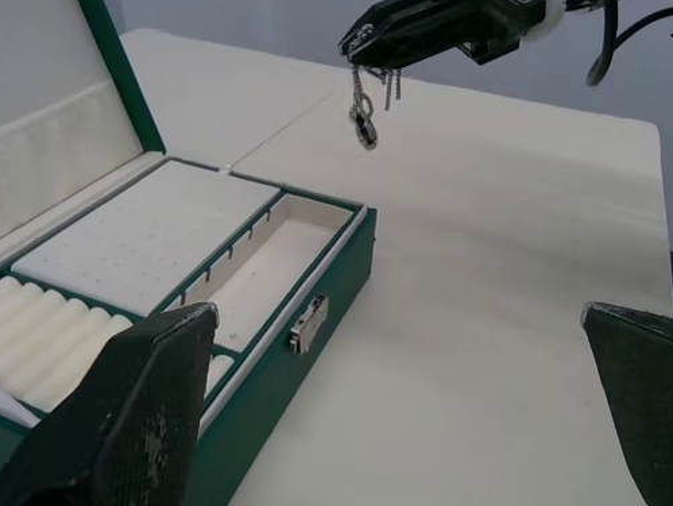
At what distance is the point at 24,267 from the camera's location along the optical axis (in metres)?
0.289

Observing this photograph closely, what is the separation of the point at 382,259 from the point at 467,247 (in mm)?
71

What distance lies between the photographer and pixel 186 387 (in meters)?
0.084

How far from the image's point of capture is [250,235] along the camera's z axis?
328mm

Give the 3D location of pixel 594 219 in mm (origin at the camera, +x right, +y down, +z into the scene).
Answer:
(226, -30, 453)

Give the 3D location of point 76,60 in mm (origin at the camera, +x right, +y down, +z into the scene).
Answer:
(-169, -126, 350)

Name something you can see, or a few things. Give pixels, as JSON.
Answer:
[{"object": "silver chain", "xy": [363, 109]}]

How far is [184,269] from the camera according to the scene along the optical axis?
29.2 cm

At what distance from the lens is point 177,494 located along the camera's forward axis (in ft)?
0.251

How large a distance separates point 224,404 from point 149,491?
0.522 ft

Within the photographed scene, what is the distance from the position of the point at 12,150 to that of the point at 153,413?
1.015ft

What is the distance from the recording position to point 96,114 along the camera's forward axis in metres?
0.365

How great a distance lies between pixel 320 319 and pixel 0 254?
0.598ft

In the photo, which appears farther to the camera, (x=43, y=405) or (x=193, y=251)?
(x=193, y=251)

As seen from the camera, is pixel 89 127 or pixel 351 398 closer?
pixel 351 398

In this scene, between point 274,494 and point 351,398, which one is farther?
point 351,398

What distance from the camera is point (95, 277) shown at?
0.286m

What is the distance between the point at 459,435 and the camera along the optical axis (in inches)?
11.02
